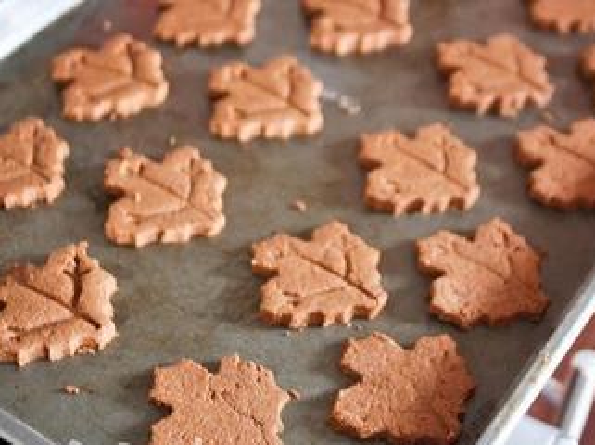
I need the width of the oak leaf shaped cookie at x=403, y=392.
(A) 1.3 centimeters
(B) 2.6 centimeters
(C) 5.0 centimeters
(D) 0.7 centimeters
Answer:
C
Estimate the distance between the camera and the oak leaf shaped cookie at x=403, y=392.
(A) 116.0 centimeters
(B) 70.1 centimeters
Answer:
B
